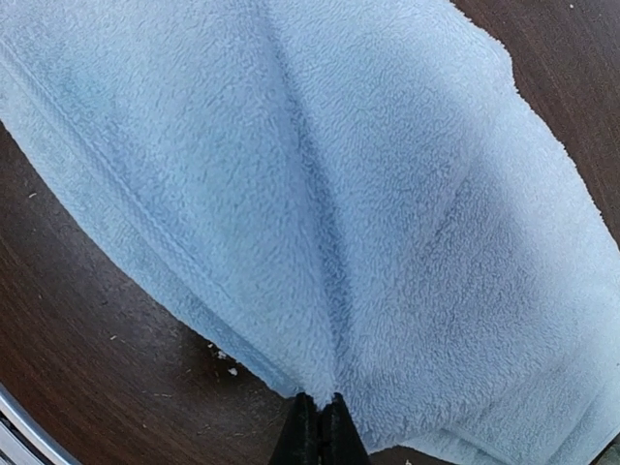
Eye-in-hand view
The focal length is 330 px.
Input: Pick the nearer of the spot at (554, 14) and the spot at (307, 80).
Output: the spot at (307, 80)
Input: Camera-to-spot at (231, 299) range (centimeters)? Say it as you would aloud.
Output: eleven centimetres
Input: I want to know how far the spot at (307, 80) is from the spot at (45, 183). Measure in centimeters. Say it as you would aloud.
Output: eleven centimetres
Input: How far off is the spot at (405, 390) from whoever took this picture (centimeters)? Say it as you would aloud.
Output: thirteen centimetres
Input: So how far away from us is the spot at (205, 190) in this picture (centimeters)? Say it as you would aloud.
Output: eleven centimetres
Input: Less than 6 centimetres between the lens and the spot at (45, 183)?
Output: no
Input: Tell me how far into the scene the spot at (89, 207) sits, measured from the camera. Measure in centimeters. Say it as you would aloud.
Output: ten centimetres
